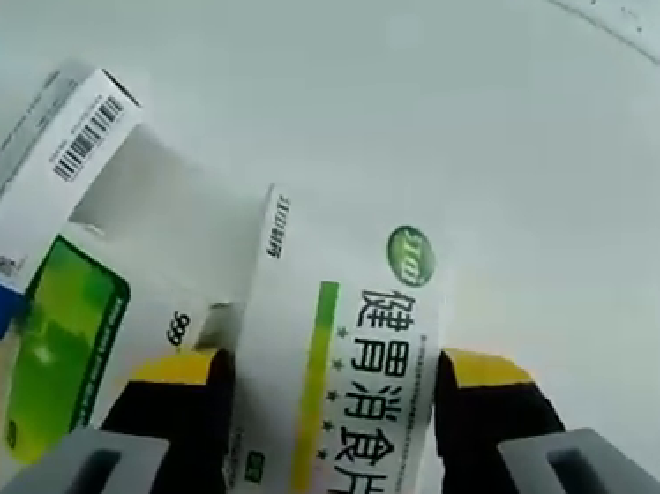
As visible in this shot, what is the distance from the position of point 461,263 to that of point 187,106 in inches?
5.56

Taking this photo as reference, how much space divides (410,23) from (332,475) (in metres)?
0.20

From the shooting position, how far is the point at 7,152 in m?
0.11

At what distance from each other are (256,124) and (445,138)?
0.274 feet

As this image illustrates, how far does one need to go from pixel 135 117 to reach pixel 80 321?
8.1cm

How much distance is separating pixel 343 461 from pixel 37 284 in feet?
0.43

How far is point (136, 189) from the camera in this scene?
0.15m

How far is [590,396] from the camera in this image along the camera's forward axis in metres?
0.13

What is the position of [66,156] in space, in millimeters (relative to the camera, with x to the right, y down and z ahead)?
(-97, -29, 110)

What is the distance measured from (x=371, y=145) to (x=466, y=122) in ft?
0.15

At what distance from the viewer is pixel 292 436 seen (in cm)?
10.0

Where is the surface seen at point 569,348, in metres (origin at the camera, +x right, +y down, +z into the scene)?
(0.100, 0.047, 0.132)

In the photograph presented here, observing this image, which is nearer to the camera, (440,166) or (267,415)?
(267,415)

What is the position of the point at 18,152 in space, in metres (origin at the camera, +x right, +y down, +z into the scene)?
(-0.123, -0.031, 0.106)

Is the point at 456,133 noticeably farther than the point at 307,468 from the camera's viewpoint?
Yes

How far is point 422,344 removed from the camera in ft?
0.35

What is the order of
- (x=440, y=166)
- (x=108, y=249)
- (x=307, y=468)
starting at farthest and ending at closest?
(x=440, y=166), (x=108, y=249), (x=307, y=468)

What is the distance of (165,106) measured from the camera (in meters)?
0.16

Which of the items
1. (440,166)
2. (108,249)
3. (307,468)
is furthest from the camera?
(440,166)

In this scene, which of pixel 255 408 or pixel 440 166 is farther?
pixel 440 166

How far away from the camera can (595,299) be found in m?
0.14

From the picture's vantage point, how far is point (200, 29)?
6.70 inches

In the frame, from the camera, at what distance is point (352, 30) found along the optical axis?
0.17m
